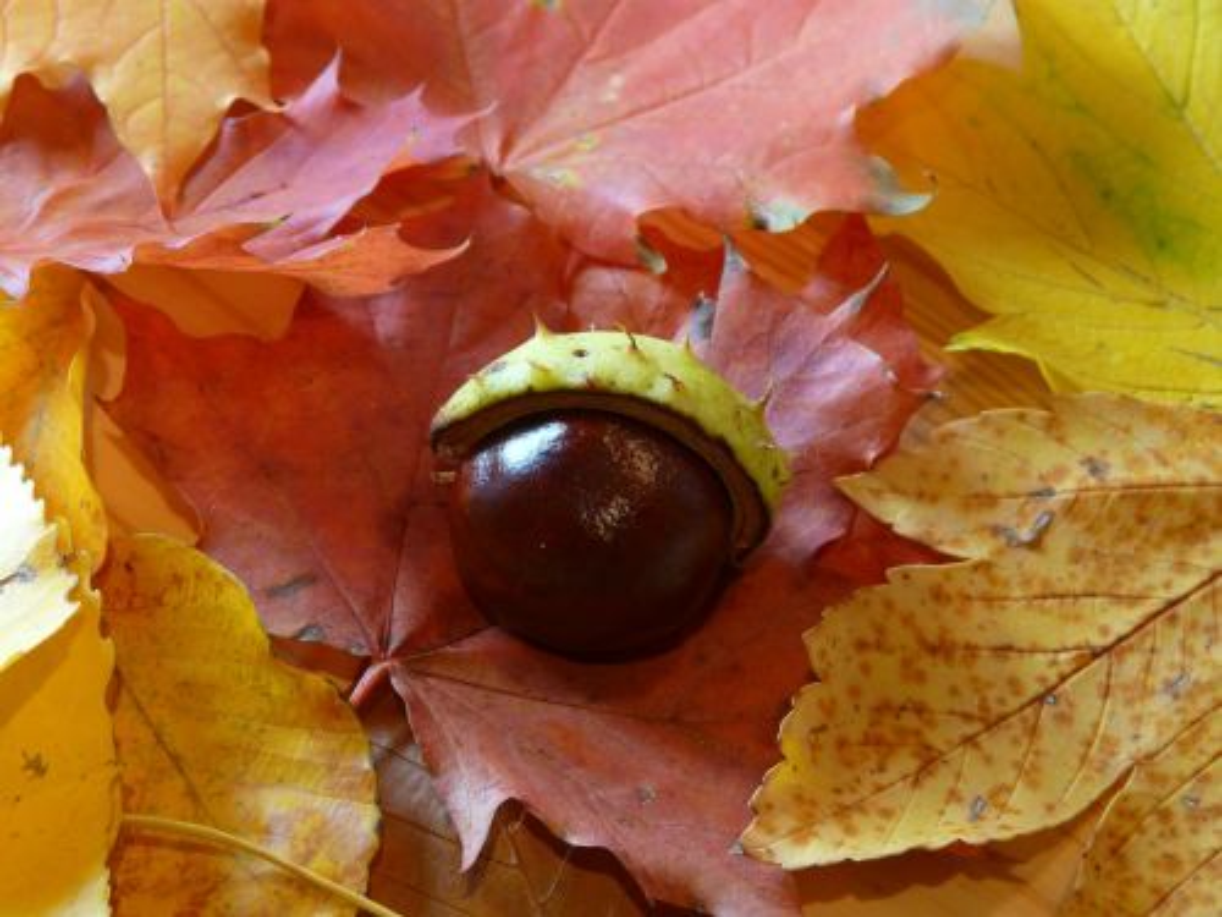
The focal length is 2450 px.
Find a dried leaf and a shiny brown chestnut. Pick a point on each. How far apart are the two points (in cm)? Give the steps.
Dried leaf: at (304, 165), depth ≈ 30.5 cm
Shiny brown chestnut: at (602, 490), depth ≈ 28.2 cm
Offset in the image plane ≈ 5.5 cm
Depth offset = 30.5 - 28.2 = 2.3 cm
Total distance = √(offset in the image plane² + depth offset²) = √(5.5² + 2.3²) = 6.0 cm
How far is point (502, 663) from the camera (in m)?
0.293
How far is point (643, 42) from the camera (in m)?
0.321
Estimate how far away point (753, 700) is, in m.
0.289
